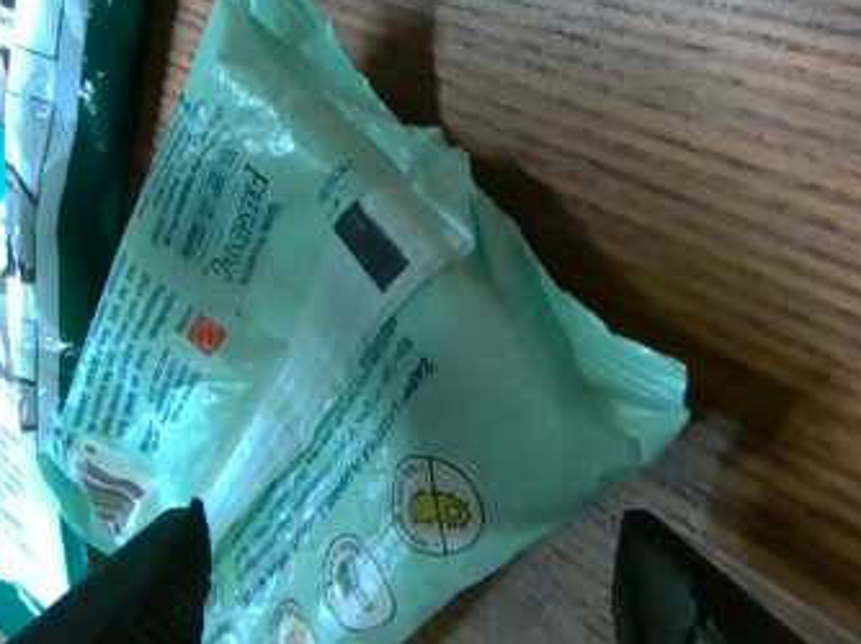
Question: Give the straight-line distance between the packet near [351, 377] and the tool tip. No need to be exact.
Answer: 2 cm

